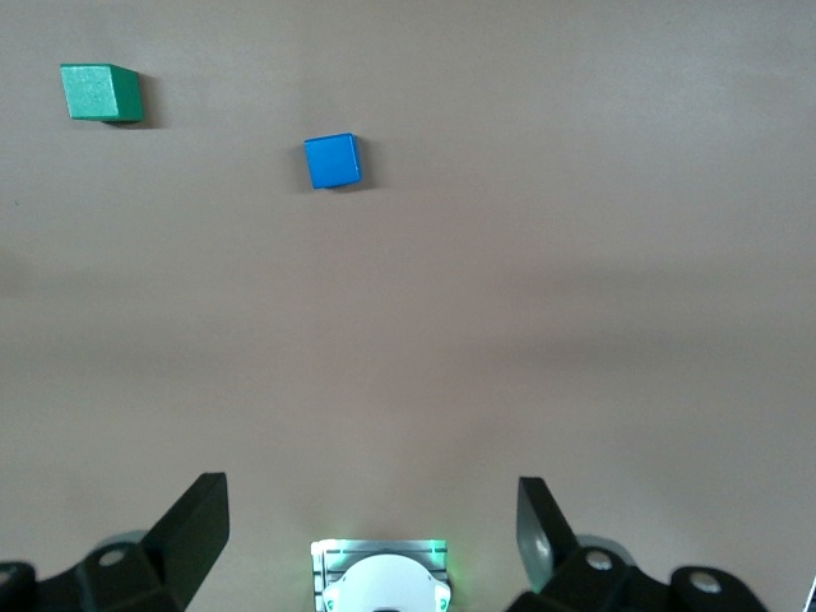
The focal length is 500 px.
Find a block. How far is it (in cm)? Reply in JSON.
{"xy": [103, 92], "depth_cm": 47.9}
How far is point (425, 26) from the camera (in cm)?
51.2
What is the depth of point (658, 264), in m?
0.594
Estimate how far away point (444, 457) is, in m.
0.667
